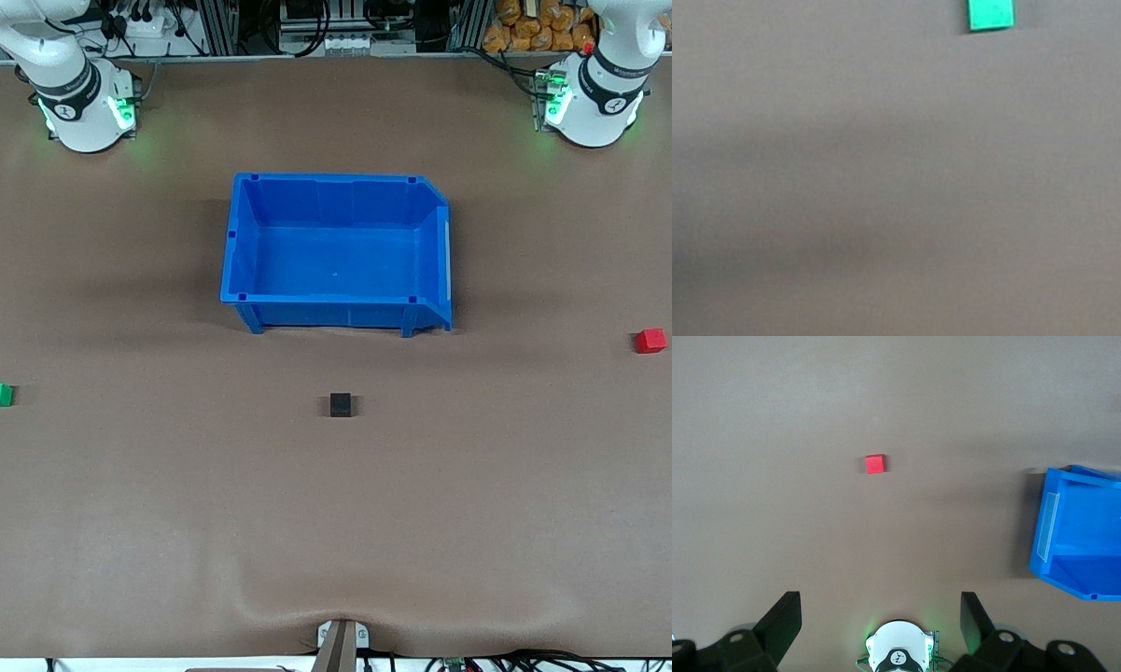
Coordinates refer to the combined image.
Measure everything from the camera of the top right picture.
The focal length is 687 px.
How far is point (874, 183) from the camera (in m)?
0.62
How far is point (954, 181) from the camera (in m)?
0.62
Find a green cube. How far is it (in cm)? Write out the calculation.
Location: (989, 4)
Endpoints: (967, 9), (1013, 4)
Apparent size = sqrt((1013 - 967)^2 + (9 - 4)^2) = 46 px
True size: about 3.7 cm
Distance = focal length * true size / apparent size = 687 * 3.7 / 46 = 55.3 cm
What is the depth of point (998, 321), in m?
0.65
